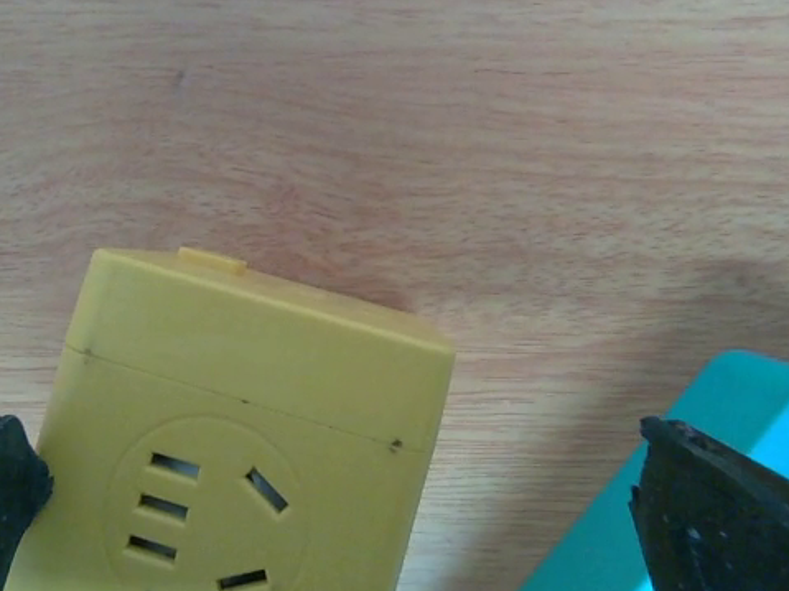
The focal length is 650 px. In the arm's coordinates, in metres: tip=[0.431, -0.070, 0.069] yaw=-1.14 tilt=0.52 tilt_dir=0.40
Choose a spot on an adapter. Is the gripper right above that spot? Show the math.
Adapter: pixel (239, 432)
Going straight down, the gripper lands at: (328, 453)
Error right in the image ≈ -0.013 m
Error up in the image ≈ 0.004 m
Image right, in the arm's axes = (cos(yaw), sin(yaw)) = (cos(-1.14), sin(-1.14)) = (0.418, -0.909)
Image up, in the arm's axes = (-sin(yaw), cos(yaw)) = (0.909, 0.418)
Move = error right × image right + error up × image up = -0.013 × (0.418, -0.909) + 0.004 × (0.909, 0.418) = (-0.002, 0.013) m
Goal = tip + move = (0.431, -0.070) + (-0.002, 0.013) = (0.429, -0.057) m
Distance to move = √((-0.002)² + 0.013²) = 0.013 m
Lined up (within 0.02 m)? 0.013 < 0.02, so yes
